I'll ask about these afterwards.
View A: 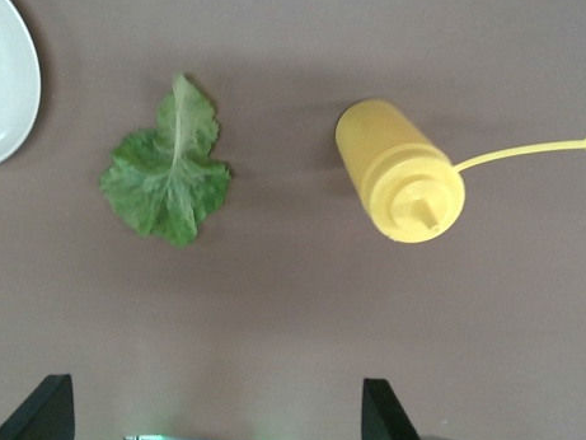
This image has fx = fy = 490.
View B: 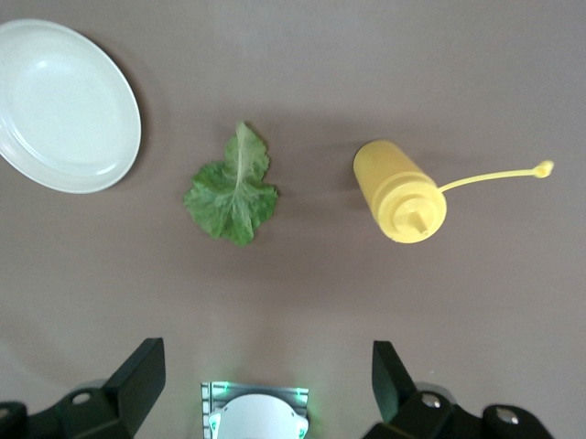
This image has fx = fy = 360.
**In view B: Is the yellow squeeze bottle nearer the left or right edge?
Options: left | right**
right

